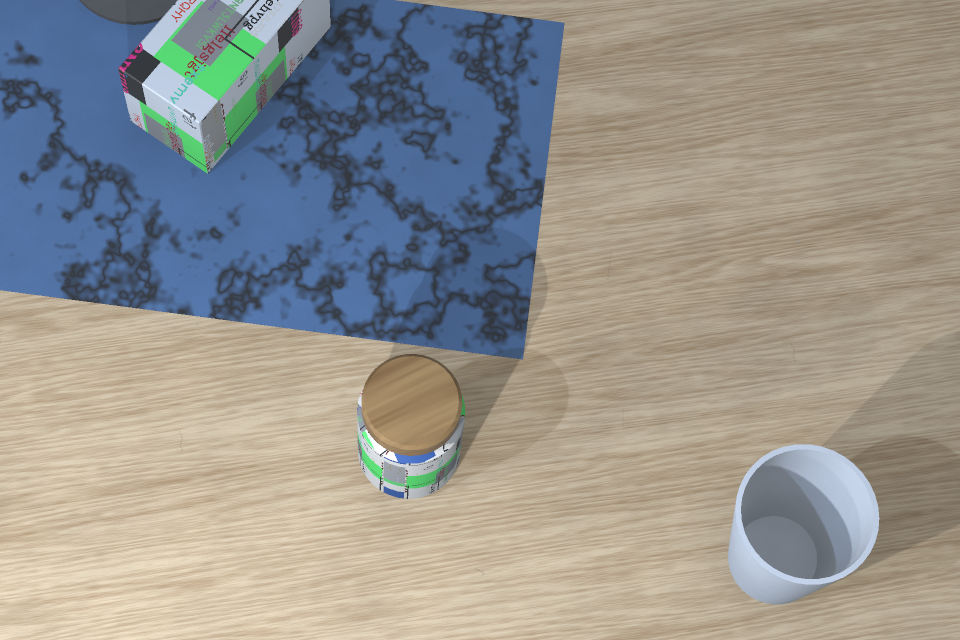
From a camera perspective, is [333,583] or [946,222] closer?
[333,583]

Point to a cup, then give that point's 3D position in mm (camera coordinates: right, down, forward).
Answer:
(800,523), at (187, 119, 1268)

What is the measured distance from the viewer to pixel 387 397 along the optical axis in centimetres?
118.5

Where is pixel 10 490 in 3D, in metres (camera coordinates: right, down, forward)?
(-0.272, 0.099, 1.259)

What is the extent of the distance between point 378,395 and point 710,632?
0.242m

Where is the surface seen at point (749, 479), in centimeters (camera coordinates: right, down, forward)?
(14.6, 8.6, 117.8)

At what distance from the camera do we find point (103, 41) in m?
1.360

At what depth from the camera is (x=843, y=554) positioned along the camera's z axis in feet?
3.978

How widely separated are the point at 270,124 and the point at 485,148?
0.439 ft

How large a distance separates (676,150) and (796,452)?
0.815 feet

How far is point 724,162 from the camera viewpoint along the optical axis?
135.2 centimetres

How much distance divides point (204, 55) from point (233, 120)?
0.170ft

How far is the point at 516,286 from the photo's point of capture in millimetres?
1317

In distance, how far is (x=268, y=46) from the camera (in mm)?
1289

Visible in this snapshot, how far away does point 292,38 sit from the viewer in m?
1.319

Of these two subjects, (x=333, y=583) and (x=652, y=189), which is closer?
(x=333, y=583)

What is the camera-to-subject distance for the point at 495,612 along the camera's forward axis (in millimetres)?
1249
